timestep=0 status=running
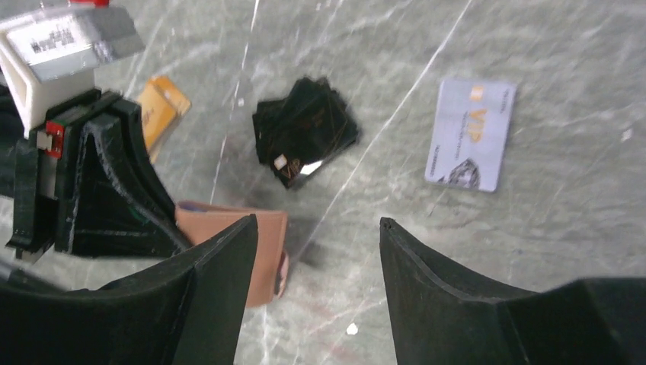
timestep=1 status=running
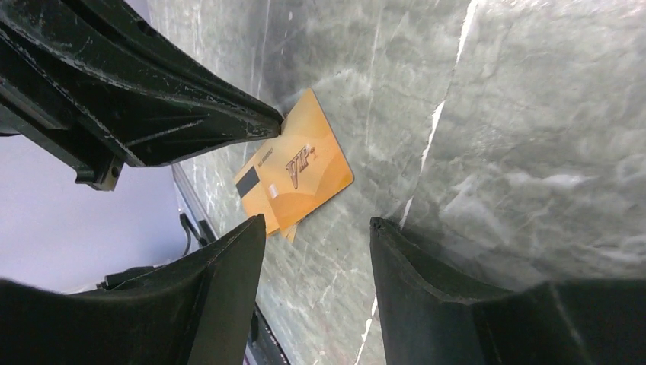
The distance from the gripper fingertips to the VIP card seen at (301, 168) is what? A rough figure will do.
0.05 meters

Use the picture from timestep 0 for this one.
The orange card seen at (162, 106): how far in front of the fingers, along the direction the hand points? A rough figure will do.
0.21 meters

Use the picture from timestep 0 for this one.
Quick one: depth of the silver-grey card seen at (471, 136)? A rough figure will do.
0.26 meters

